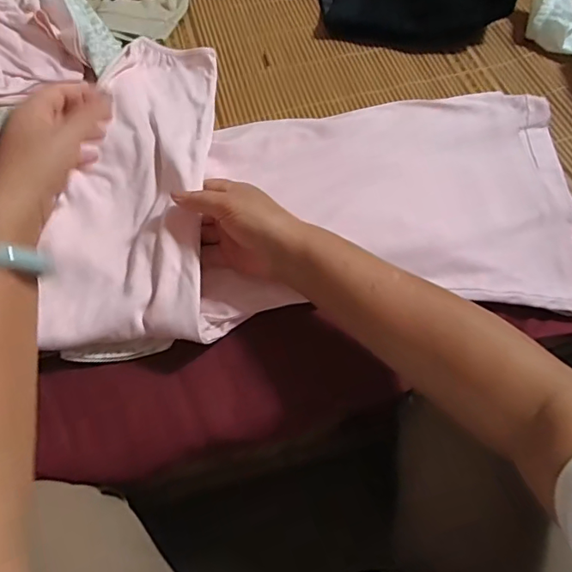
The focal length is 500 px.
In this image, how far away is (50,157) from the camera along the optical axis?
0.360 m

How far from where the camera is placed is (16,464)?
0.330 m

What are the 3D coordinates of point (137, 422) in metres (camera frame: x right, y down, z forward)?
(-0.127, 0.112, 0.450)

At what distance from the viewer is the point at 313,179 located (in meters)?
0.520

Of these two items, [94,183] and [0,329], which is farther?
[94,183]

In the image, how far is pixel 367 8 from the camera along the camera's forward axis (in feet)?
2.041

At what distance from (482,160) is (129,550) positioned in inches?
20.27

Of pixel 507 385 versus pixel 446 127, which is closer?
pixel 507 385

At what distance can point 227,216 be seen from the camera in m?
0.428

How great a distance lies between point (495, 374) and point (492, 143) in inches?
12.11

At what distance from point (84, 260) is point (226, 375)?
17.5 centimetres

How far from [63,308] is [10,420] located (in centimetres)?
15.1

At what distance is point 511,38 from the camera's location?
640mm

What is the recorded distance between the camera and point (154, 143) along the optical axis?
1.705ft

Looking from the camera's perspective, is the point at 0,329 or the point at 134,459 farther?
the point at 134,459

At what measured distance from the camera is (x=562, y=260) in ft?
1.643

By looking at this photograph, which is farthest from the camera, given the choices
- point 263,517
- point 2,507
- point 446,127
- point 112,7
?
point 263,517

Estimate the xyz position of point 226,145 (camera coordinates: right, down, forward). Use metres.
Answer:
(-0.066, -0.159, 0.535)

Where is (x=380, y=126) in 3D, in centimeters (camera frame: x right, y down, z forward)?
(10.7, -18.4, 54.3)

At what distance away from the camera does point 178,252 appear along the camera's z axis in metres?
0.459

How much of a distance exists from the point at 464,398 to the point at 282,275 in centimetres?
17.1

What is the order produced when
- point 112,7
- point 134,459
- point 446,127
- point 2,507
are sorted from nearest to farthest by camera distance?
point 2,507, point 134,459, point 446,127, point 112,7

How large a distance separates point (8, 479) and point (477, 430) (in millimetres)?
312
